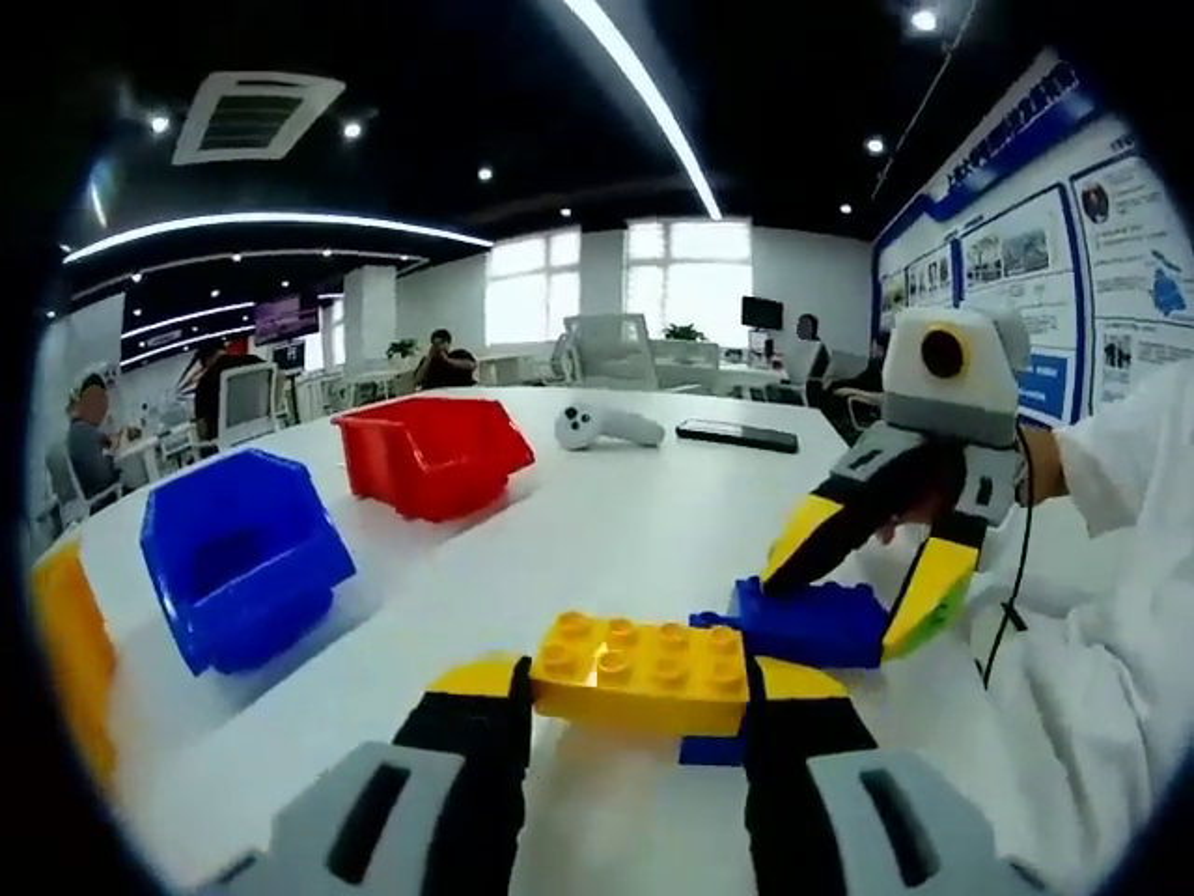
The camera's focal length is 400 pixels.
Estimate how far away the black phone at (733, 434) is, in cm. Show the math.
Real size ≈ 16.1 cm
Edge pixels: (678, 426), (796, 444)
Size in the image = √((796 - 678)² + (444 - 426)²) = 119 px
Distance from the camera = focal length · real size / size in the image = 400 · 16.1 / 119 = 54.1 cm
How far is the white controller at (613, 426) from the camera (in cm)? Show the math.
Real size ≈ 12.7 cm
Edge pixels: (555, 426), (661, 426)
Size in the image = 661 - 555 = 106 px
Distance from the camera = focal length · real size / size in the image = 400 · 12.7 / 106 = 47.9 cm
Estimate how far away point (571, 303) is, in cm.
468.7
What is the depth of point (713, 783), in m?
0.101
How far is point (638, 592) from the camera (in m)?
0.207
